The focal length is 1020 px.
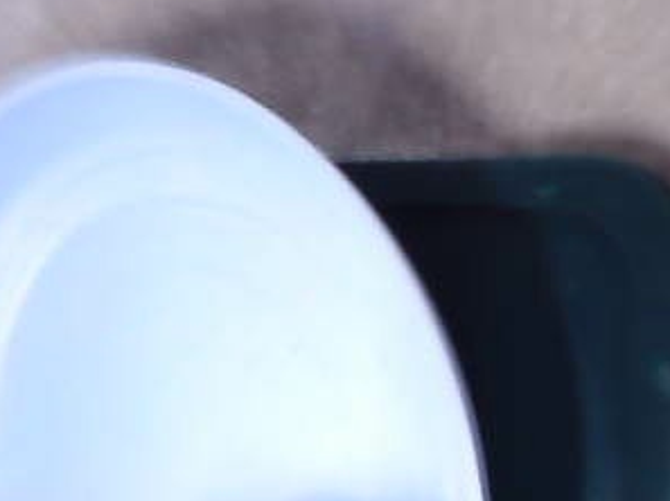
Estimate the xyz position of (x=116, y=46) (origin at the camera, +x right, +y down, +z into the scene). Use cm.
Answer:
(-5.5, -5.2, 27.7)

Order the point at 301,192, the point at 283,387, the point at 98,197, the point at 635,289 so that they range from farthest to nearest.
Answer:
the point at 98,197, the point at 283,387, the point at 301,192, the point at 635,289

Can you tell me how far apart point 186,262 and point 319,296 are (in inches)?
1.62

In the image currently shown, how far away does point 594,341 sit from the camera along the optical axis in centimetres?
18.7

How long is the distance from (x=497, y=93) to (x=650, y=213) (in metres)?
0.044

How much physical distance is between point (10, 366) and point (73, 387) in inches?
0.85

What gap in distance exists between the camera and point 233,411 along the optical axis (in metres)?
0.243

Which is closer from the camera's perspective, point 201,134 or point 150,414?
point 201,134

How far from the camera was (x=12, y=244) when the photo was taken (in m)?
0.275

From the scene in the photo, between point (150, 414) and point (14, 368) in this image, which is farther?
point (14, 368)

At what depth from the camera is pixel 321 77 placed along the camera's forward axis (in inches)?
9.18

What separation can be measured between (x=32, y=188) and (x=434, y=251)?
0.352 ft

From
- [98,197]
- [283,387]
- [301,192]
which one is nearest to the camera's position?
[301,192]

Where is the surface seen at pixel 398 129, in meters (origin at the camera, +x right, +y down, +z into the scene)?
(0.013, -0.026, 0.219)

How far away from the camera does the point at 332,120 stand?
0.231 meters

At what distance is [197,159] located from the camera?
0.231 metres

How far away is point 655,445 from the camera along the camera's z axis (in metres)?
0.177

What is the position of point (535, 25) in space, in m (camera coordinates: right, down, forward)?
(0.039, -0.044, 0.199)

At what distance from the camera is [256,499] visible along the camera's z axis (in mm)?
240

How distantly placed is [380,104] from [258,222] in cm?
3.7

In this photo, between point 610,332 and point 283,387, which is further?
point 283,387

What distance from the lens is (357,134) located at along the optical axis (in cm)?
22.6
